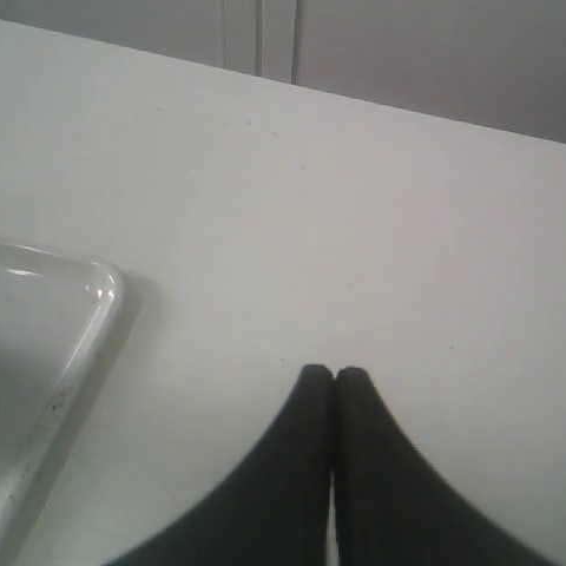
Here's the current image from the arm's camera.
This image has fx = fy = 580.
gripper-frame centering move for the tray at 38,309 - left 0.17 m, then down 0.07 m
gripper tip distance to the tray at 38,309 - 0.27 m
